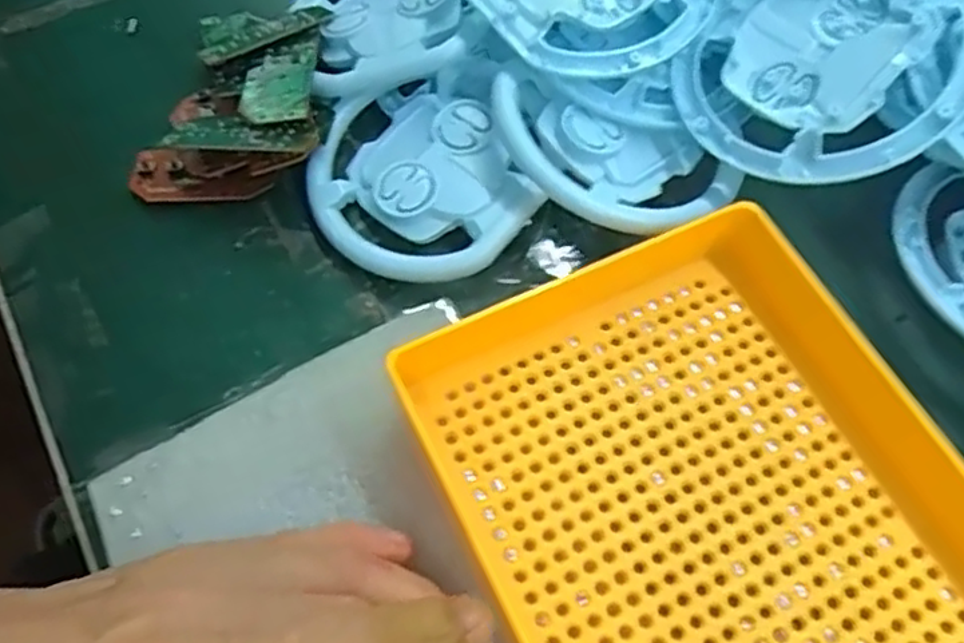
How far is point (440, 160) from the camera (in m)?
0.324
